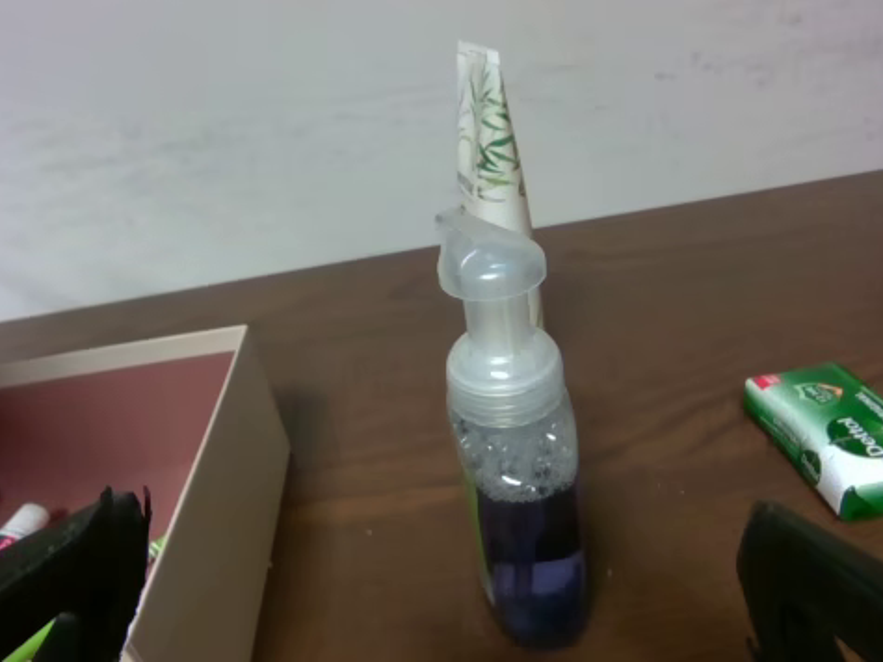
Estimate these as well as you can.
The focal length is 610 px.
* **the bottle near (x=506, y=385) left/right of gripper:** Right
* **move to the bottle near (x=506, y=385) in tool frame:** 2.0 cm to the right, 2.7 cm down and 9.6 cm forward
